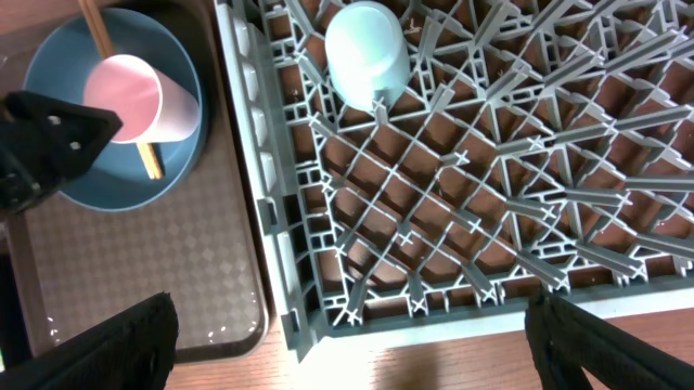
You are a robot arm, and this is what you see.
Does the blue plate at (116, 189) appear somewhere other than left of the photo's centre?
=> No.
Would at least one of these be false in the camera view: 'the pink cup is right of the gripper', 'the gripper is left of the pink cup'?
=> Yes.
